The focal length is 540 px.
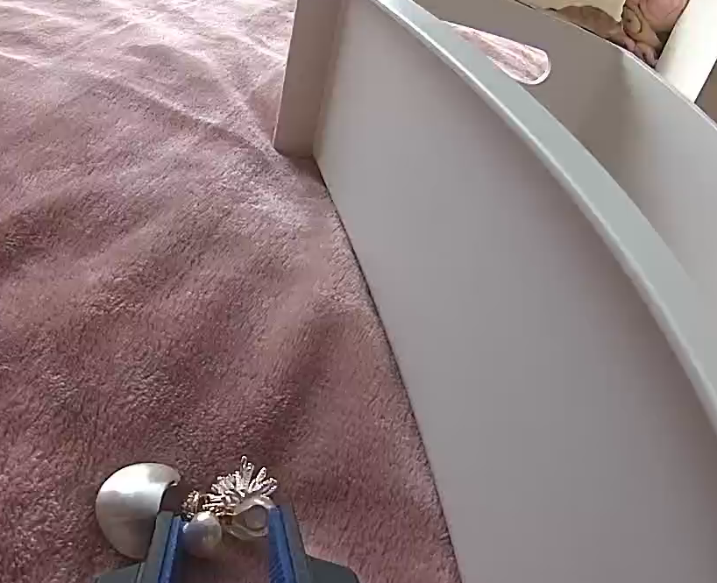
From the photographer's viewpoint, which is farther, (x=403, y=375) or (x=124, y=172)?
(x=124, y=172)

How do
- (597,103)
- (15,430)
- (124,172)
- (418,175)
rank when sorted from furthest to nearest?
(597,103), (124,172), (418,175), (15,430)

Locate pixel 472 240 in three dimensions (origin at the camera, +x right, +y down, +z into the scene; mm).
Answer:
(27, -12, 124)

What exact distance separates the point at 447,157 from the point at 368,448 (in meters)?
0.079

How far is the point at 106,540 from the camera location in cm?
10.2

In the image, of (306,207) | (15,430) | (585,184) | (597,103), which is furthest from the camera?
(597,103)

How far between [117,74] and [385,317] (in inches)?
7.30

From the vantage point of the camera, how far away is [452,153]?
0.420ft

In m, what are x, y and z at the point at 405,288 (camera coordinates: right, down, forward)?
(0.014, -0.001, 0.161)

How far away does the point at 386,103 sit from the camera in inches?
6.44

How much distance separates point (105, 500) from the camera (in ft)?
0.339

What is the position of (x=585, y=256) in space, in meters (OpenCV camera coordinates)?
(0.039, -0.007, 0.086)

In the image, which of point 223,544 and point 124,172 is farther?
point 124,172

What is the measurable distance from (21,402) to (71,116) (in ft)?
0.471

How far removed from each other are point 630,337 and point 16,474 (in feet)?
0.426

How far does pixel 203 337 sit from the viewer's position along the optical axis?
5.83 inches

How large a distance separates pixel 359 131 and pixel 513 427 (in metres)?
0.121

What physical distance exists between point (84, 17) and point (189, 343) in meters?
0.277

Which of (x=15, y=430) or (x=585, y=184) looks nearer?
(x=585, y=184)

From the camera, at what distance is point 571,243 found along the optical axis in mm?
89

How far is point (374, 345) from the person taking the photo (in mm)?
170

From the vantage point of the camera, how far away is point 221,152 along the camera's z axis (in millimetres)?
217

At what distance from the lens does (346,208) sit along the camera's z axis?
0.209 m
